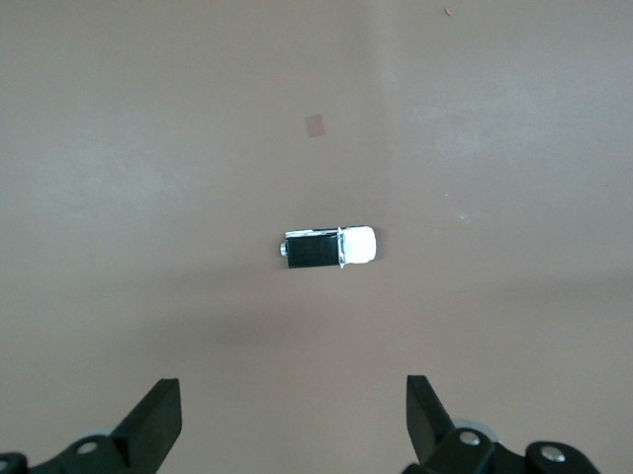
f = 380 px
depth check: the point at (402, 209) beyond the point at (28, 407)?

no

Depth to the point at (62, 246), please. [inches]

23.4 inches

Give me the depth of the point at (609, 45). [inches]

19.7 inches

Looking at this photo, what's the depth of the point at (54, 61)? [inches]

22.0 inches

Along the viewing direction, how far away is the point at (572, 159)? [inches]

20.6 inches

